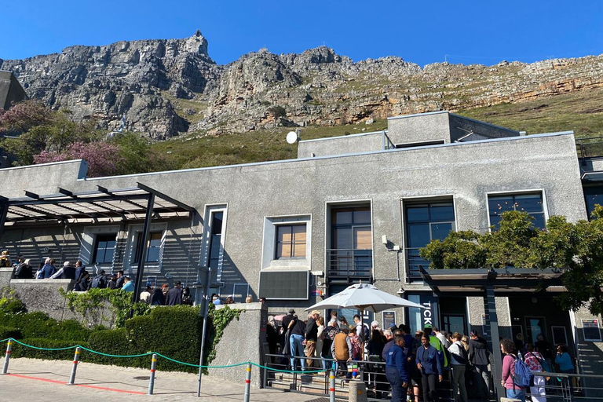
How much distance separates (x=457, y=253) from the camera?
12.8 metres

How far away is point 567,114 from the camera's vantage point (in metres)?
57.5

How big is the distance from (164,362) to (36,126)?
35252 millimetres

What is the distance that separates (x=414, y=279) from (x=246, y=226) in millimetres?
7339

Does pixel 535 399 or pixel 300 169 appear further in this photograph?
pixel 300 169

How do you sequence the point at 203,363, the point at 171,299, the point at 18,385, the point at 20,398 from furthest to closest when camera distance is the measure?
1. the point at 171,299
2. the point at 203,363
3. the point at 18,385
4. the point at 20,398

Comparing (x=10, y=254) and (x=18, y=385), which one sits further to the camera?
(x=10, y=254)

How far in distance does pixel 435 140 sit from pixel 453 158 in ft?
17.2

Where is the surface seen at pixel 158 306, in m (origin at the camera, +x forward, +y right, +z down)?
(13.34, -4.60, 3.39)

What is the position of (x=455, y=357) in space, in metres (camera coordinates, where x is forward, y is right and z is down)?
(10.09, 3.75, 3.80)

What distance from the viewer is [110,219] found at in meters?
20.5

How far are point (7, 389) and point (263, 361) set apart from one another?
5870mm

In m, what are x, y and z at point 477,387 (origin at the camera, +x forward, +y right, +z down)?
(10.87, 4.61, 4.88)

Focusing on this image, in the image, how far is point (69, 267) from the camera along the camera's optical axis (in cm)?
1625

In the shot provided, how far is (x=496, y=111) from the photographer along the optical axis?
72.0 m

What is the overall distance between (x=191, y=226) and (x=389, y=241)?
29.4 feet

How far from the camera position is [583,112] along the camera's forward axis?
56125 millimetres

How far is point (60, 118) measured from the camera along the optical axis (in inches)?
1547

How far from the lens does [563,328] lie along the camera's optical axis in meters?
15.2

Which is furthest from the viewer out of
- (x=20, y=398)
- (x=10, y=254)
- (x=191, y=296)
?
(x=10, y=254)

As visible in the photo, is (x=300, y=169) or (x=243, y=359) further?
(x=300, y=169)

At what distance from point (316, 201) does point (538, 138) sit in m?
8.82

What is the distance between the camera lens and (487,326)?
13.7 meters
